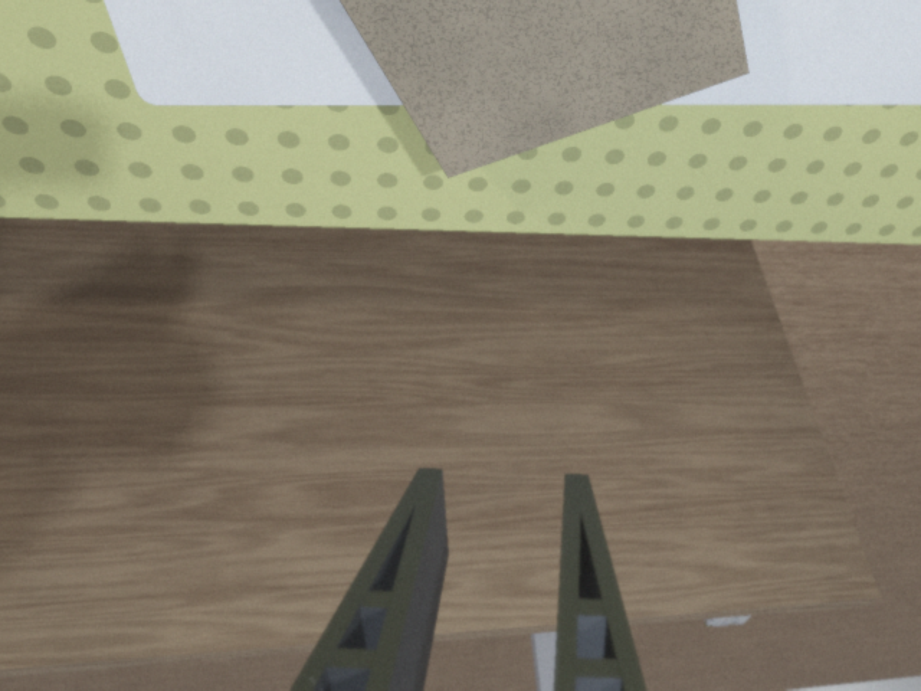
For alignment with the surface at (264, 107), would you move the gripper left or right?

left

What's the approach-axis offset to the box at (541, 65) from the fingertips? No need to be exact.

30 cm

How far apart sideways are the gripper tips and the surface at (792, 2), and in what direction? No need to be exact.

right 11 cm

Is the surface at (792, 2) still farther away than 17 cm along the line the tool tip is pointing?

yes

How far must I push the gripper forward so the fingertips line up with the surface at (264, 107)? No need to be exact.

33 cm

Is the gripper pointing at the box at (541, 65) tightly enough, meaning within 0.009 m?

no

